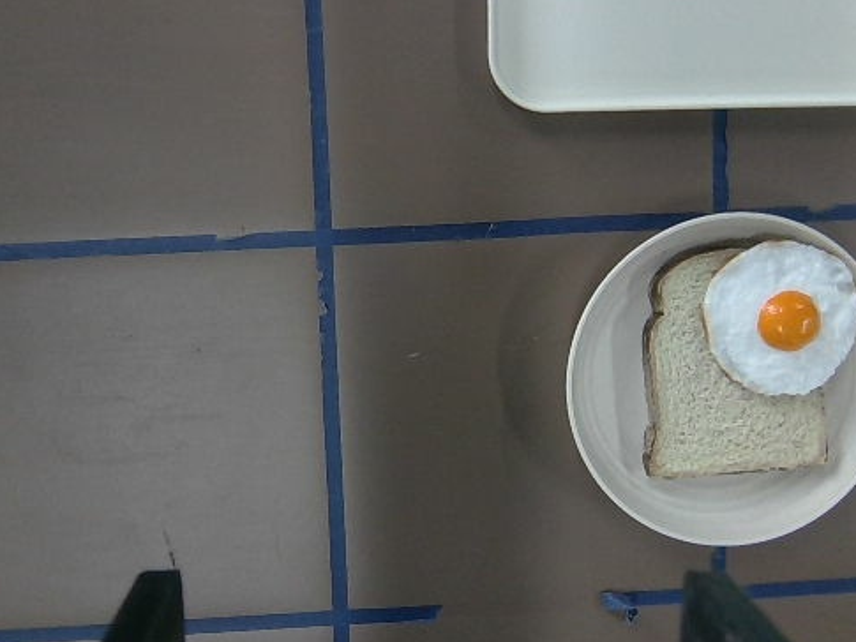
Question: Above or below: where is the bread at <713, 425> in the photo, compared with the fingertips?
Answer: The bread at <713, 425> appears above the fingertips in the photo.

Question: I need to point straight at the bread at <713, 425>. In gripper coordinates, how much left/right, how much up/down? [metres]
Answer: Move the gripper 0.19m to the right and 0.06m down.

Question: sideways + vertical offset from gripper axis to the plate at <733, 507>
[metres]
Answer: Aligning the claw with the plate at <733, 507> in the end effector's frame takes 0.21m to the right and 0.11m down.

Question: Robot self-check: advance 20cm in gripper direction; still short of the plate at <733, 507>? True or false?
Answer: True

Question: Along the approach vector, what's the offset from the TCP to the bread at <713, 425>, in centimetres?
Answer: 33cm or so.

